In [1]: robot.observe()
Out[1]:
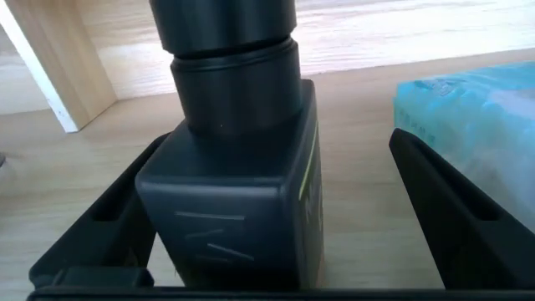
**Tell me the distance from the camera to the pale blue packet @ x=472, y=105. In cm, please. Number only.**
13.6

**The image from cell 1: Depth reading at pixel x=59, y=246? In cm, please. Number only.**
6.8

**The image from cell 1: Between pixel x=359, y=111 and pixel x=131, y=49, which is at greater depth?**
pixel x=131, y=49

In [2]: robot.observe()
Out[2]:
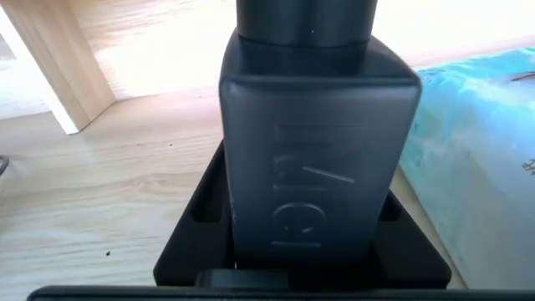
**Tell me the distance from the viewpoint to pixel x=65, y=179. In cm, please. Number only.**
28.8

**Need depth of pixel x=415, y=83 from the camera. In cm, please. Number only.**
5.1

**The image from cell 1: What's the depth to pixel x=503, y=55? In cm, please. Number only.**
34.9

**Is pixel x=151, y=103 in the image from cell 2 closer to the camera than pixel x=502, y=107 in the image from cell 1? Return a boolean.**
False

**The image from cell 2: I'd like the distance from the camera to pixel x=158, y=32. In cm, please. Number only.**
38.2

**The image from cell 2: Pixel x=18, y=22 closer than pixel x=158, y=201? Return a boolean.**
False

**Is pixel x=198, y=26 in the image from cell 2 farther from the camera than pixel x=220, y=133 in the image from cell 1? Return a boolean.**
True

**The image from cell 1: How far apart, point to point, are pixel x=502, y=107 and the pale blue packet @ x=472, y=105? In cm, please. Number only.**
1.4

